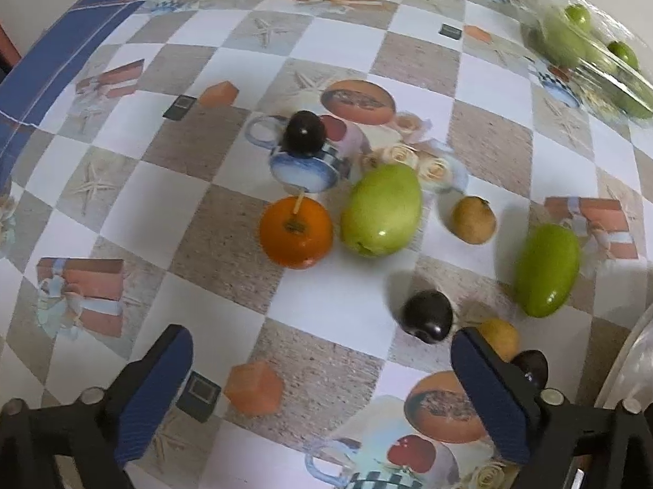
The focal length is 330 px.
> Which sits closer to the frame's right border: the small orange seen at (x=299, y=239) or the dark fruit seen at (x=426, y=313)?
the dark fruit
> Would denying that the dark fruit seen at (x=426, y=313) is to the left of the small orange seen at (x=299, y=239) be a mistake?
no
> Scanning this image right to left, as in Arabic, would you reach the yellow fruit seen at (x=497, y=332) before or after the centre?
before
> Turned upside down by a half turn, would the image show the yellow fruit seen at (x=497, y=332) in its right half?
no
> If the photo is revealed on screen with an upward wipe, which of the dark fruit seen at (x=426, y=313) or the small orange seen at (x=299, y=239) shows up first?
the dark fruit
